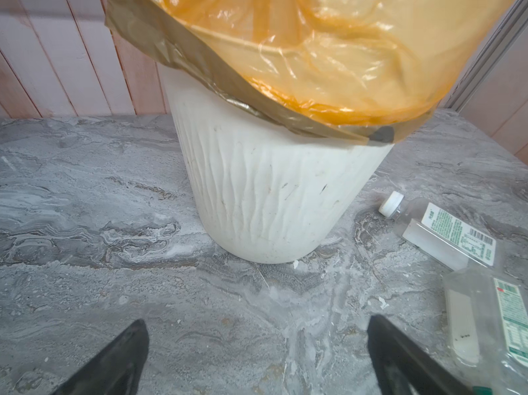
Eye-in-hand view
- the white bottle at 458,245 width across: 66 millimeters.
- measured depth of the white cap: 350 millimeters.
